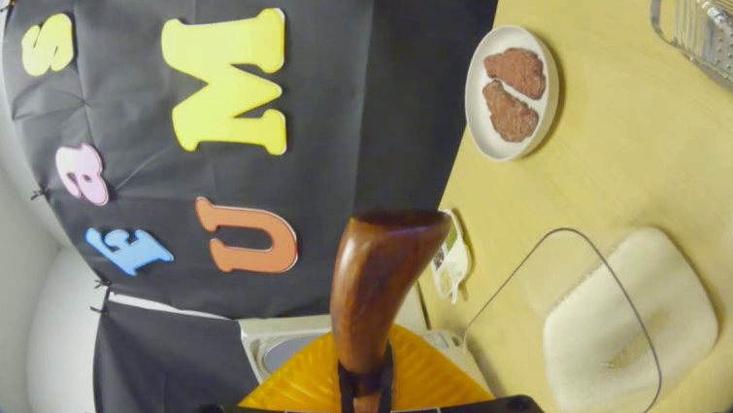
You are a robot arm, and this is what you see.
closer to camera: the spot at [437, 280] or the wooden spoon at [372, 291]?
The wooden spoon at [372, 291] is nearer.
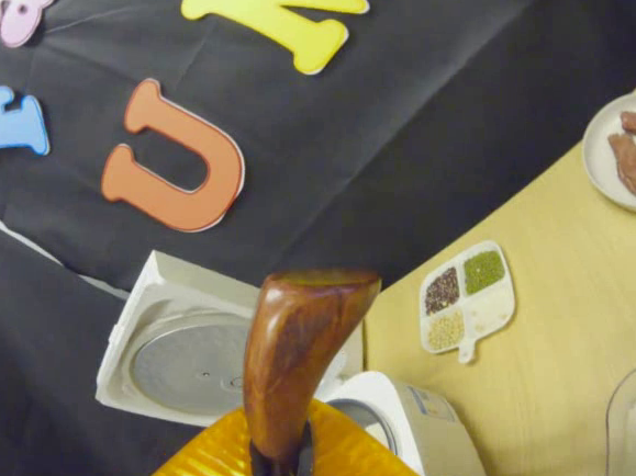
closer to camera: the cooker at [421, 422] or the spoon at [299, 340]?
The spoon is nearer.
